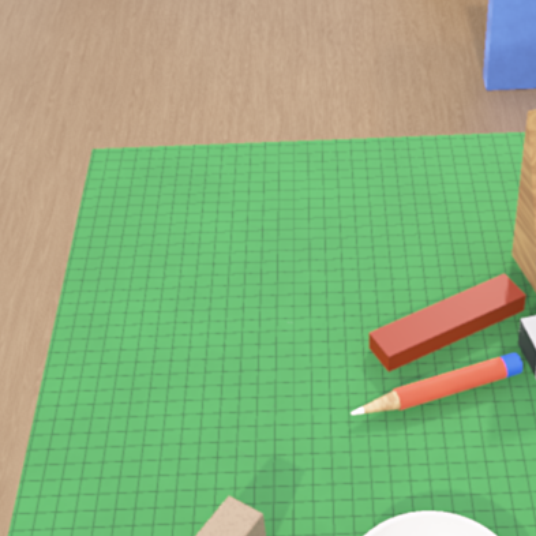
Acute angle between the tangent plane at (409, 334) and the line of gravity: 90 degrees
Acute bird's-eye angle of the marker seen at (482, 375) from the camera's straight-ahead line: 76 degrees
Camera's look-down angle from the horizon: 43 degrees
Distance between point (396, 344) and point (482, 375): 64 mm
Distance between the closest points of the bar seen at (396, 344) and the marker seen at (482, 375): 24 mm
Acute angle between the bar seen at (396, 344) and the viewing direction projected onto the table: 67 degrees
